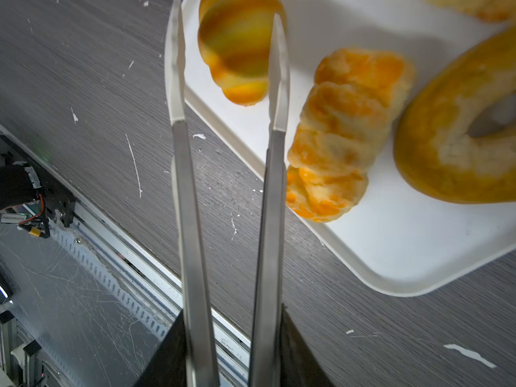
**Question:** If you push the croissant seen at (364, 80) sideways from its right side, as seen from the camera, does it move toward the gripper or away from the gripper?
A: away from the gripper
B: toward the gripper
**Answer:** B

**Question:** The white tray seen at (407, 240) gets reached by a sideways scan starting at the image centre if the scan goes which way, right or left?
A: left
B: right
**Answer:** B

